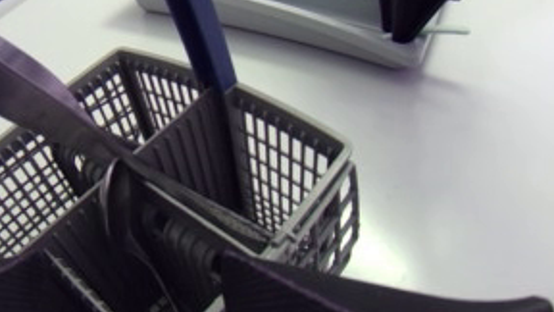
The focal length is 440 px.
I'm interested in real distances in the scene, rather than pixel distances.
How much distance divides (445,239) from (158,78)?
20.9 cm

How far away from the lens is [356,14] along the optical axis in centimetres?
43.8

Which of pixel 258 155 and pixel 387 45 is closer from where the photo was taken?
pixel 258 155

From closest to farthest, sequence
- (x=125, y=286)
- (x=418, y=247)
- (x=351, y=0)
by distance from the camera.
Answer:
(x=125, y=286) → (x=418, y=247) → (x=351, y=0)

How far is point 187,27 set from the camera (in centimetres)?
17.2

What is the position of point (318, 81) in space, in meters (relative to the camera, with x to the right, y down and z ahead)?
(0.039, -0.064, 0.385)

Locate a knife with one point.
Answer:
[4, 78]

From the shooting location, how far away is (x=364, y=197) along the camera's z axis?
302 mm

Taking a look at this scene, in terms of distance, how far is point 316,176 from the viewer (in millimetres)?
195

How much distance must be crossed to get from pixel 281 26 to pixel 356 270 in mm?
247

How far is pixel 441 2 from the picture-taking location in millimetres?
335

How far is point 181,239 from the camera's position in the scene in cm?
17.4

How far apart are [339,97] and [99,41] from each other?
0.289m

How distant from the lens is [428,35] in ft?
1.227

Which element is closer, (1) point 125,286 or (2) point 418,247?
(1) point 125,286

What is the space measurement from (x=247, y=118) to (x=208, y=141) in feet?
0.071

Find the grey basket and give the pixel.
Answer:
(304, 182)

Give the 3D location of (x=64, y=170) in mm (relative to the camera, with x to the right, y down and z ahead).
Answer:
(-118, 9, 223)

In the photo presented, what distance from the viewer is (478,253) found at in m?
0.267
